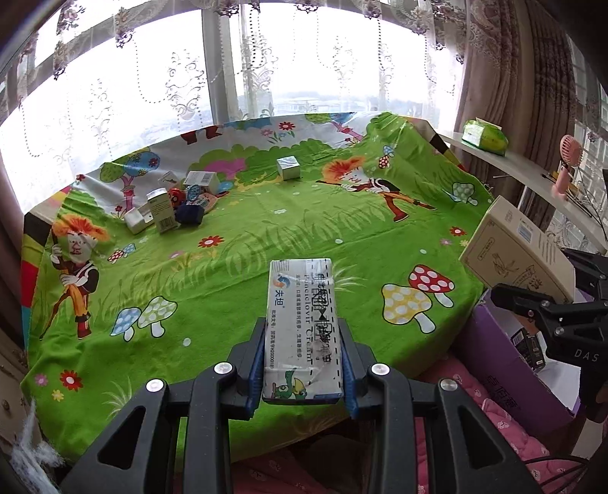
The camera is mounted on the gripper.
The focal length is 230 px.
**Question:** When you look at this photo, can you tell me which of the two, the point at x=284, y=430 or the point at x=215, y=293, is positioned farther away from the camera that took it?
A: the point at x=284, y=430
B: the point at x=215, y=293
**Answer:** B

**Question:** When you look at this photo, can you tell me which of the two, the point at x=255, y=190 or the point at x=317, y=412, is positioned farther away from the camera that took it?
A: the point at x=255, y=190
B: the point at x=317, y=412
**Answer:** A

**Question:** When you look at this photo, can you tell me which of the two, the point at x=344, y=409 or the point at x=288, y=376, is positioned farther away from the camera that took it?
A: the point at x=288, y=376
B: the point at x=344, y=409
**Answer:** B

